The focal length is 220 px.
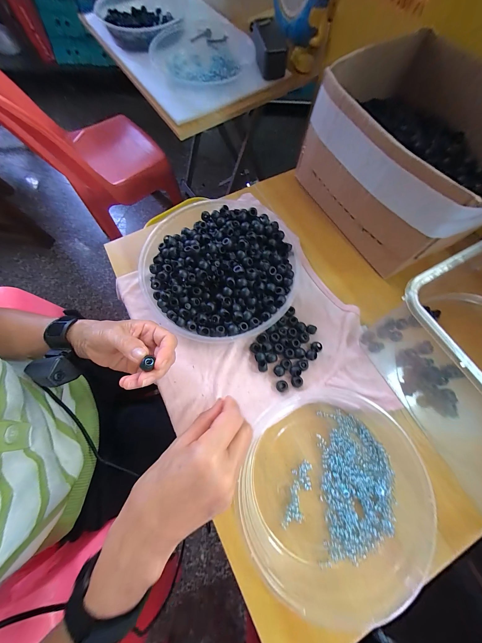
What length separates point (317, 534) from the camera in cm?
24.7

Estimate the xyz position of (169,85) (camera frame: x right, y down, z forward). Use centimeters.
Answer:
(-15.9, -52.1, 47.6)

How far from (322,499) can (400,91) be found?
1.999 ft

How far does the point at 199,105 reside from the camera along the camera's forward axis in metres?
0.507

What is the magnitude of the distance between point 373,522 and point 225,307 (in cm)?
30.5

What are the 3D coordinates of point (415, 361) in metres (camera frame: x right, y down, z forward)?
(0.244, 0.056, 0.301)

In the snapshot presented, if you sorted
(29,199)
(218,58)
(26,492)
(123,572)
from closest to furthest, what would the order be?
1. (123,572)
2. (26,492)
3. (218,58)
4. (29,199)

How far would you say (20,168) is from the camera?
1.105 meters

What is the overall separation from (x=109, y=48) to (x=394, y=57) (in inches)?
25.60

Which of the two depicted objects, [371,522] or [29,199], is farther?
[29,199]

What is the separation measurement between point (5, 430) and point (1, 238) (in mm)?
1147

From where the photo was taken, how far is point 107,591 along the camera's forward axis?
6.14 inches

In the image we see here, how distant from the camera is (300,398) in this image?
0.946 feet

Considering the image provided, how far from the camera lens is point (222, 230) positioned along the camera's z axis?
12.76 inches

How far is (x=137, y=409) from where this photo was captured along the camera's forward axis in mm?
423

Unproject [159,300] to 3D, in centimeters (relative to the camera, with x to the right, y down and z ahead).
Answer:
(-11.5, -3.0, 30.5)

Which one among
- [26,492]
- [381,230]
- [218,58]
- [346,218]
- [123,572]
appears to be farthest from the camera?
[218,58]

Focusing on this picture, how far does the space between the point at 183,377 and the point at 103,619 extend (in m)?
0.199

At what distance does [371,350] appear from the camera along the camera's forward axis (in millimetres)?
296

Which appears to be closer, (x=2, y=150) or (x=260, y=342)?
(x=260, y=342)

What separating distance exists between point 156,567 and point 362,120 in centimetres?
47.4

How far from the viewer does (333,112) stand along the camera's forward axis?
0.286 metres

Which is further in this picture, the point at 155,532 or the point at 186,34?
the point at 186,34
